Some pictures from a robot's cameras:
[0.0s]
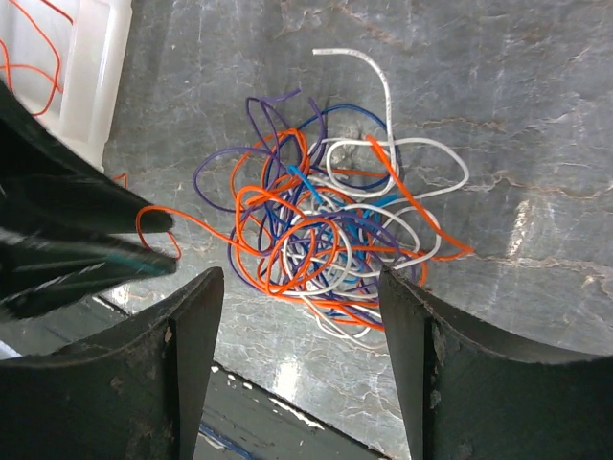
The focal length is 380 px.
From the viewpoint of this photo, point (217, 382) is 11 inches away.
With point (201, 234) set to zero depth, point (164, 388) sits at -7 inches.
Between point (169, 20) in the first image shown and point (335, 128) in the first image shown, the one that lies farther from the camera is point (169, 20) in the first image shown.
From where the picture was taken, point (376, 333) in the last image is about 9 inches away.
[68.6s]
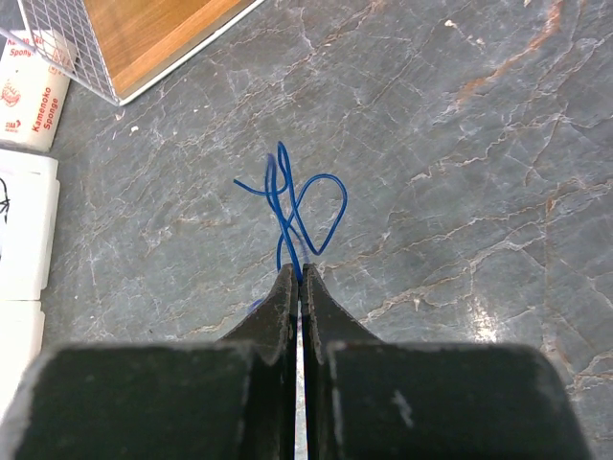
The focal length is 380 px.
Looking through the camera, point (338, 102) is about 11 inches away.
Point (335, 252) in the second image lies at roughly 10 inches from the camera.
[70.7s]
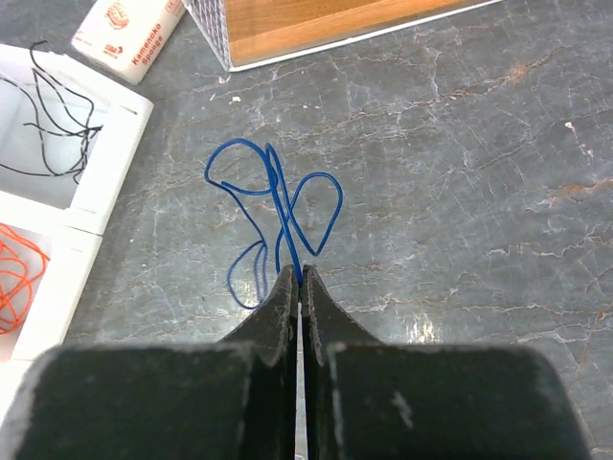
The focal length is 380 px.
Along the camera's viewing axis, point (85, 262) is 12 inches out.
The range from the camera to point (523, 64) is 11 inches.
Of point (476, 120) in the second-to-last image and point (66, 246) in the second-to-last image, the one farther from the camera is point (66, 246) in the second-to-last image.
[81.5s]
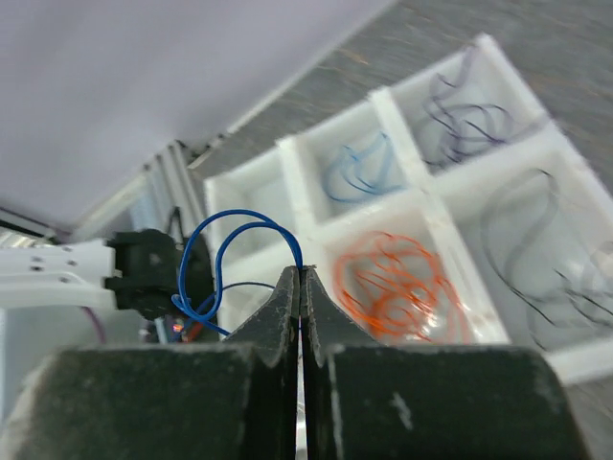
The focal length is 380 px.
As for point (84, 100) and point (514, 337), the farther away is point (84, 100).
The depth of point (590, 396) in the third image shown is 10 inches.
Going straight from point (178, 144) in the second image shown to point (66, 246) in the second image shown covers 6 inches.
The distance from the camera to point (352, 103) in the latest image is 21 inches.
